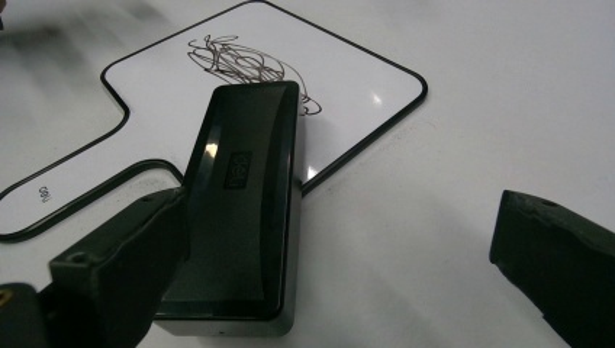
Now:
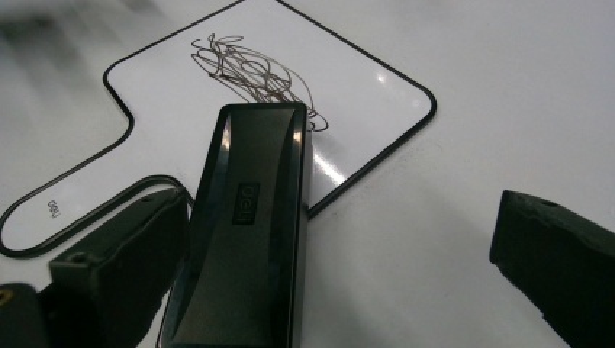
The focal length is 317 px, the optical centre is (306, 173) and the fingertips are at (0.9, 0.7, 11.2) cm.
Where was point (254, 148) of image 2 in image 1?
[246, 122]
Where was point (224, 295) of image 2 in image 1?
[214, 254]
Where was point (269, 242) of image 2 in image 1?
[260, 205]
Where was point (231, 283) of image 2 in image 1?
[221, 243]
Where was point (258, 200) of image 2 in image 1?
[250, 166]
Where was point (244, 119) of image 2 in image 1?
[236, 98]
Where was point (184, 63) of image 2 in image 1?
[181, 60]
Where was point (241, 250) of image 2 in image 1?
[232, 212]
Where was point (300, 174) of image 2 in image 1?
[292, 145]
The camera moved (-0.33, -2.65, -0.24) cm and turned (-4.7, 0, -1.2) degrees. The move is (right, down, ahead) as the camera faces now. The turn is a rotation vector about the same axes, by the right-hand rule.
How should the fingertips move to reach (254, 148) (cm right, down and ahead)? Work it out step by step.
Match in image 1: (246, 122)
Lens distortion: small
Without the rotation = (246, 122) rotated by (4.7, 0, 1.2) degrees = (246, 94)
Disparity in y = 94 - 148 = -54 px
Pixels from centre = 94 - 173 = -79 px
Depth = (focal length * move down - pixels from centre * move ahead) / disparity = (317 * (-2.65) - (-79) * (-0.24)) / (-54) = (-840.05 - 18.96) / (-54) = -859.01 / (-54) = 15.9 cm
Right of the camera = (x - centre x) * depth / focal length = (254 - 306) * 15.9 / 317 = -2.6 cm
Down from the camera = (y - centre y) * depth / focal length = (148 - 173) * 15.9 / 317 = -1.3 cm
From the fingertips = (right, down, depth) - fingertips = (-2.6, -1.3, 15.9) - (0.9, 0.7, 11.2) = (-3.5, -2.0, 4.7) cm
If I closed now, would that point be between the fingertips? no
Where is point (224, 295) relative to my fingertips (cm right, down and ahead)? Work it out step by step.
Match in image 1: (214, 254)
Lens distortion: small
Without the rotation = (214, 254) rotated by (4.7, 0, 1.2) degrees = (214, 225)
Disparity in y = 225 - 295 = -70 px
Pixels from centre = 225 - 173 = 52 px
Depth = (focal length * move down - pixels from centre * move ahead) / disparity = (317 * (-2.65) - 52 * (-0.24)) / (-70) = (-840.05 - (-12.48)) / (-70) = -827.57 / (-70) = 11.8 cm
Right of the camera = (x - centre x) * depth / focal length = (224 - 306) * 11.8 / 317 = -3.1 cm
Down from the camera = (y - centre y) * depth / focal length = (295 - 173) * 11.8 / 317 = 4.5 cm
From the fingertips = (right, down, depth) - fingertips = (-3.1, 4.5, 11.8) - (0.9, 0.7, 11.2) = (-4.0, 3.8, 0.6) cm
If I closed now, would that point be between the fingertips? no
